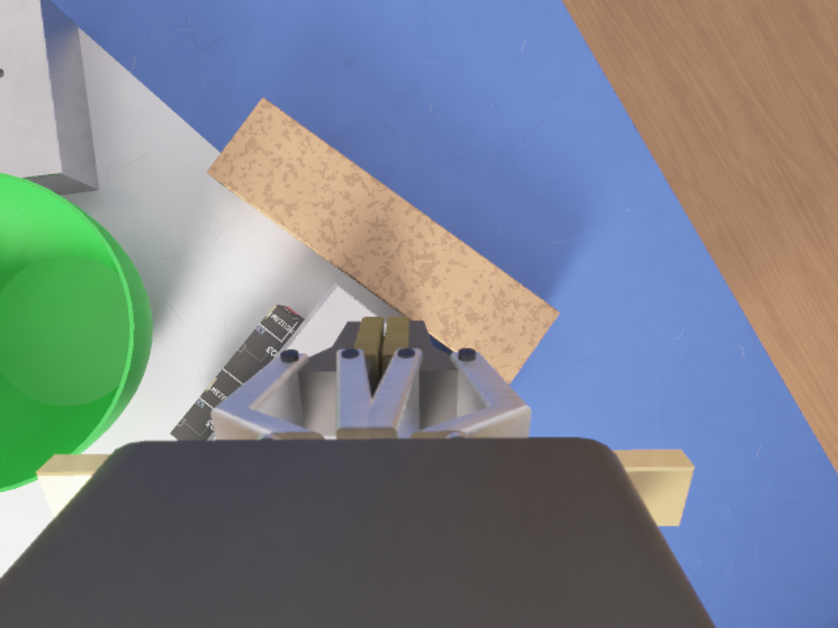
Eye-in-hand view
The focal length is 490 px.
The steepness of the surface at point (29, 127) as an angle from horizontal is 0 deg.
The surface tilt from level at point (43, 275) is 0 deg.
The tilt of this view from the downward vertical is 2 deg.
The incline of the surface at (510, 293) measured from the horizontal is 0 deg.
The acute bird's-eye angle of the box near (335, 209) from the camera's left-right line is 36 deg.
